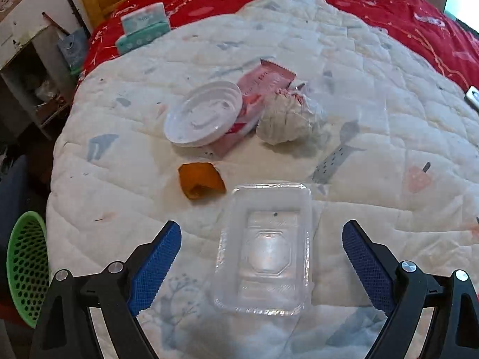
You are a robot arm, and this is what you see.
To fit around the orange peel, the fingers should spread 4 centimetres.
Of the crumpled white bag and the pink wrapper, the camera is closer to the crumpled white bag.
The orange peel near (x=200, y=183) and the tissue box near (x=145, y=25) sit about 51 centimetres from each other.
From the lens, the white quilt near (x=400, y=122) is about 21 centimetres away.
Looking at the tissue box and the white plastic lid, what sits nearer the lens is the white plastic lid.
